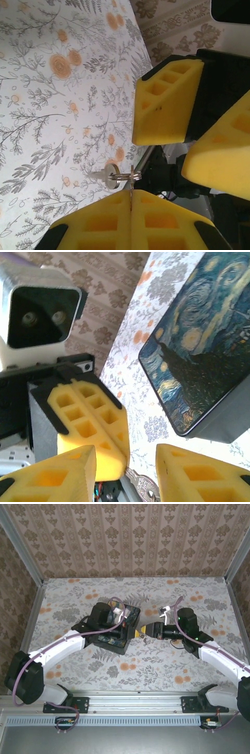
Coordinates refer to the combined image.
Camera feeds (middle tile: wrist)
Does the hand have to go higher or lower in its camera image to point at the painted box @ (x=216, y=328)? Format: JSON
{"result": "up"}
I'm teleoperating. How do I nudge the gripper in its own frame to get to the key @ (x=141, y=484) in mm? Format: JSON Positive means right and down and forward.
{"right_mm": 34, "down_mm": 276, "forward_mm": 190}
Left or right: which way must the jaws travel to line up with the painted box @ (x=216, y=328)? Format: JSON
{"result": "right"}
